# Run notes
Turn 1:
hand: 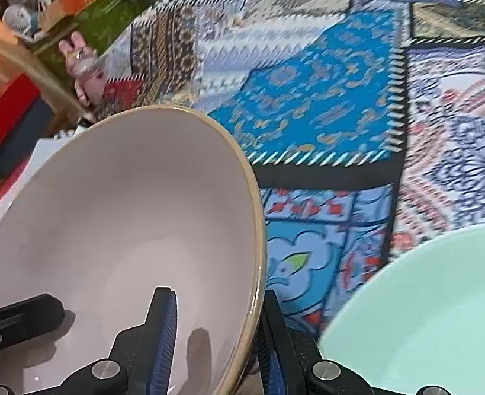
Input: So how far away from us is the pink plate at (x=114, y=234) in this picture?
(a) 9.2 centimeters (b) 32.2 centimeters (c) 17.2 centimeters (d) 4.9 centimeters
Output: (c) 17.2 centimeters
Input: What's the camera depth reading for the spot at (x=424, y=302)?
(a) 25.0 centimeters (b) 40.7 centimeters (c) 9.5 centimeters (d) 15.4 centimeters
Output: (d) 15.4 centimeters
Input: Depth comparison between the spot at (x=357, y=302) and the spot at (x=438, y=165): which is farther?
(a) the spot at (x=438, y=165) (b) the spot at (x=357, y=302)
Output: (a) the spot at (x=438, y=165)
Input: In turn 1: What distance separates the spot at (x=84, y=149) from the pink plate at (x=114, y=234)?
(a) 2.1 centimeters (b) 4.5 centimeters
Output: (b) 4.5 centimeters
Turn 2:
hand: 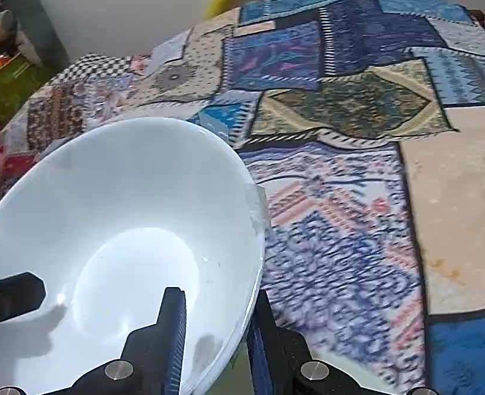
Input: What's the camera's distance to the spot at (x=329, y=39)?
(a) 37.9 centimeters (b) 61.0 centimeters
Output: (b) 61.0 centimeters
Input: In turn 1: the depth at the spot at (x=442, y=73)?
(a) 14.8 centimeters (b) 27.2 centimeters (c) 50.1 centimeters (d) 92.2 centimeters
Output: (b) 27.2 centimeters
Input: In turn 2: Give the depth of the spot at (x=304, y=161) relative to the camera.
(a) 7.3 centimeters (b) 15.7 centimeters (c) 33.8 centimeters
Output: (c) 33.8 centimeters
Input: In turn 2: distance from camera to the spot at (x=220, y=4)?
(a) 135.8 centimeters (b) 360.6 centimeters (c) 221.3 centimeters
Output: (a) 135.8 centimeters
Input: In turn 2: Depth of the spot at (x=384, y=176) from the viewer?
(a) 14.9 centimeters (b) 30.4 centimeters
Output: (b) 30.4 centimeters
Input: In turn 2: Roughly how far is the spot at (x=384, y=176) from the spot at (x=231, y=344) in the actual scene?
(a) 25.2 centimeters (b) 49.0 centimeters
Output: (a) 25.2 centimeters
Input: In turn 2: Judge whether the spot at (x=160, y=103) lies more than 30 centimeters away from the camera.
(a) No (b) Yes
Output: (b) Yes
